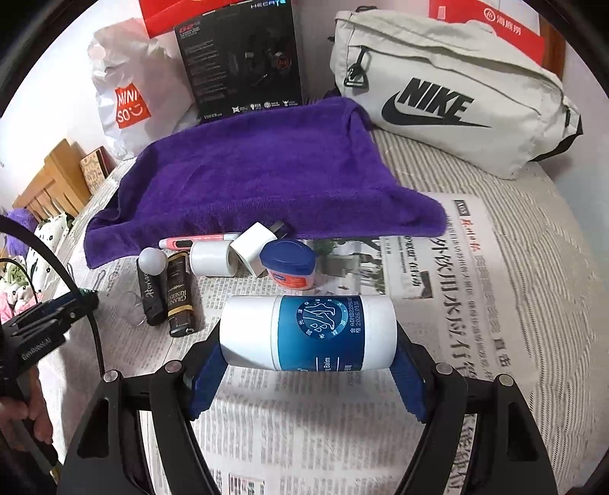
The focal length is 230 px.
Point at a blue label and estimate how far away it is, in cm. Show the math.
Pixel: (320, 332)
Endpoints: (278, 333), (364, 333)
Span in the image = 364 - 278 = 86 px
Real span ≈ 3.3 cm
Distance = focal length × real span / span in the image = 230 × 3.3 / 86 = 8.8 cm
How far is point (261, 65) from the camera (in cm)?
29.0
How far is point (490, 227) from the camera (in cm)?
17.2
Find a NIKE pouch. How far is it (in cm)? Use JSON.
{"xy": [453, 88], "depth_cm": 18.4}
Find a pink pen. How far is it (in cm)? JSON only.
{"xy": [185, 243], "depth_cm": 18.7}
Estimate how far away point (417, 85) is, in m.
0.207
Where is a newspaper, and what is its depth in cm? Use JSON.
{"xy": [286, 432], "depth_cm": 10.8}
